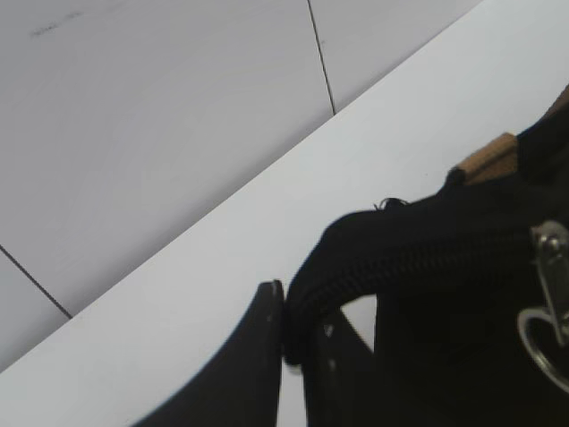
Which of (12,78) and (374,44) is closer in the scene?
(12,78)

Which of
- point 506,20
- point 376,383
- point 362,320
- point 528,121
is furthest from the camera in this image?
point 506,20

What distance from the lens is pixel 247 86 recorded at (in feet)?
1.64

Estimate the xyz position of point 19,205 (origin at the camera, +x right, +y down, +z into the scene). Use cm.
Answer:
(-23.2, -0.7, 38.9)

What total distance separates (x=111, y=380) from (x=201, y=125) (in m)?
0.27

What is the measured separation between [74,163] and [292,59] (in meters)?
0.27

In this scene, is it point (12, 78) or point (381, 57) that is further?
point (381, 57)

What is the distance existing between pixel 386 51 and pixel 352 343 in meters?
0.61

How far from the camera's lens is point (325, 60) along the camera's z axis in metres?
0.56

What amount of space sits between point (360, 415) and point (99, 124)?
16.12 inches

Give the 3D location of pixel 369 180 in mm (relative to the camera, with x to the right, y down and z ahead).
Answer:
(92, -36, 470)

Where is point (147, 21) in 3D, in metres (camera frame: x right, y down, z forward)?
(-0.126, -0.177, 0.403)

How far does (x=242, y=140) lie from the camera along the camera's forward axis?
1.733 feet

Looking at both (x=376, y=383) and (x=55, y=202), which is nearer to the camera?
(x=376, y=383)

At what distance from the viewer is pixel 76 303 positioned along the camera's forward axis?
465mm

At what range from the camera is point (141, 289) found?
432 millimetres

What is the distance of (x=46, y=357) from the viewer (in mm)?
399

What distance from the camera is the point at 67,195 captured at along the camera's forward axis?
41.7 centimetres

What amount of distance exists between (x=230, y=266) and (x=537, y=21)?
587mm

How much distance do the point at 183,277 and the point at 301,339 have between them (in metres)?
0.35

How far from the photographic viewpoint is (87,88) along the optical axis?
0.39 meters

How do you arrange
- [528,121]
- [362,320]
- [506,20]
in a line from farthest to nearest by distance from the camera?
1. [506,20]
2. [528,121]
3. [362,320]

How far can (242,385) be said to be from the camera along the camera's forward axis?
73mm
